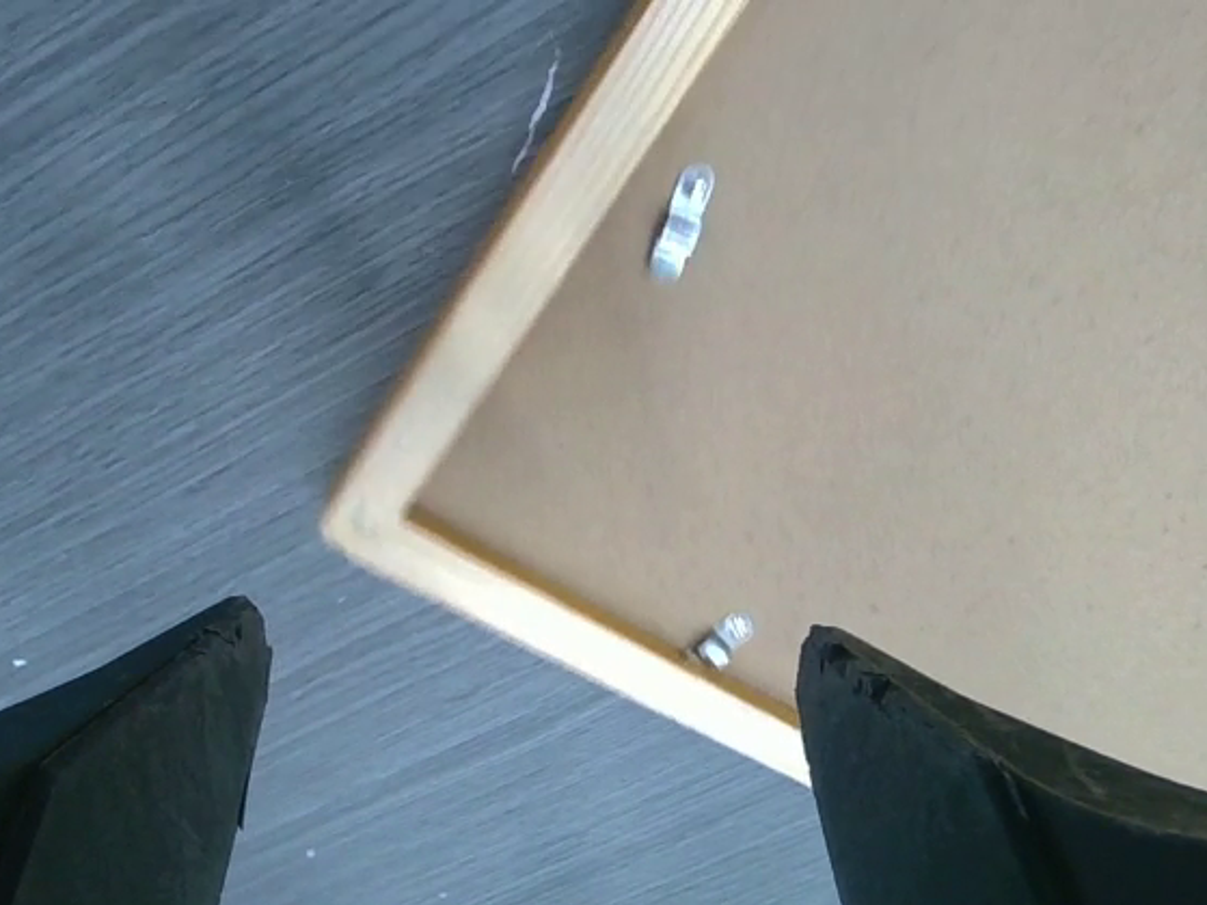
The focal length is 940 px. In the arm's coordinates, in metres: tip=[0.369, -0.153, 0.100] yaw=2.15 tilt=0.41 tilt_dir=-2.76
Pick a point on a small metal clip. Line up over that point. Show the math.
Small metal clip: pixel (679, 236)
Going straight down, the gripper lands at: (508, 438)
Gap right in the picture ≈ 0.037 m
Gap up in the picture ≈ 0.047 m
Picture right, in the arm's axes = (cos(yaw), sin(yaw)) = (cos(2.15), sin(2.15)) = (-0.547, 0.837)
Picture up, in the arm's axes = (-sin(yaw), cos(yaw)) = (-0.837, -0.547)
Move = gap right × picture right + gap up × picture up = 0.037 × (-0.547, 0.837) + 0.047 × (-0.837, -0.547) = (-0.060, 0.005) m
Target = tip + move = (0.369, -0.153) + (-0.060, 0.005) = (0.309, -0.148) m
Distance to move = √((-0.060)² + 0.005²) = 0.060 m
Lined up before moving (within 0.02 m)? 0.060 ≥ 0.02, so no
